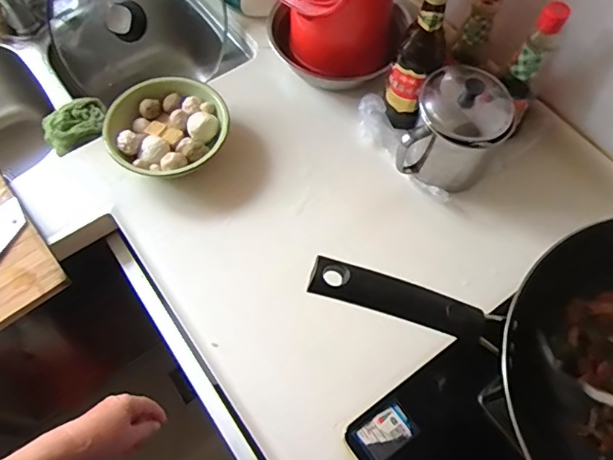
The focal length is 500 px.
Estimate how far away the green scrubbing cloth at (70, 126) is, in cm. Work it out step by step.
Opposite edges: (45, 140), (106, 107)
Real span ≈ 11.2 cm
Apparent span = √((106 − 45)² + (140 − 107)²) = 69 px
Distance = focal length × real span / apparent span = 500 × 11.2 / 69 = 81.2 cm
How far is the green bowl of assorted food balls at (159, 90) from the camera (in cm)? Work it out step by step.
Opposite edges: (103, 127), (229, 127)
Real span ≈ 18.9 cm
Apparent span = 229 − 103 = 126 px
Distance = focal length × real span / apparent span = 500 × 18.9 / 126 = 75.0 cm
